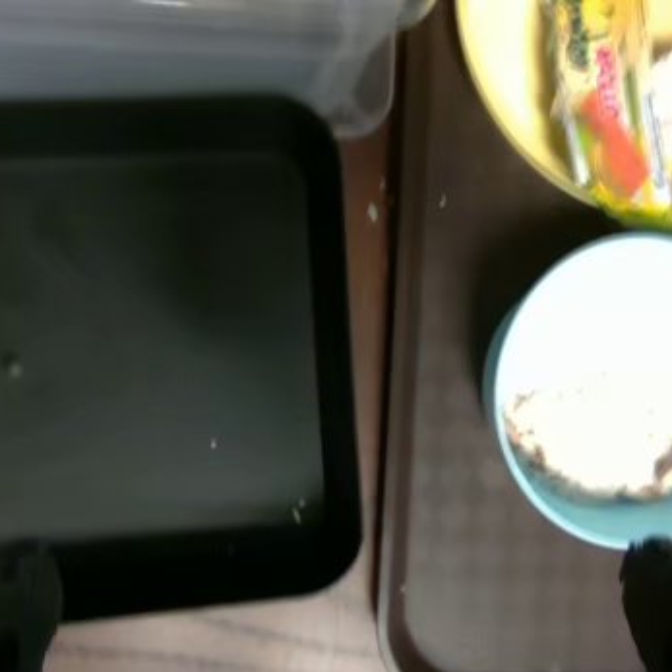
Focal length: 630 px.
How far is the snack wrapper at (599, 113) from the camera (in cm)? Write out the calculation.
True span ≈ 3.9 cm
Edge pixels: (557, 119), (651, 106)
Span in the image = √((651 − 557)² + (119 − 106)²) = 95 px
Distance from the camera = focal length × true span / span in the image = 630 × 3.9 / 95 = 25.9 cm
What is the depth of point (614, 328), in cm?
28.3
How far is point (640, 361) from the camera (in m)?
0.286
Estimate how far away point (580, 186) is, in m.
0.273
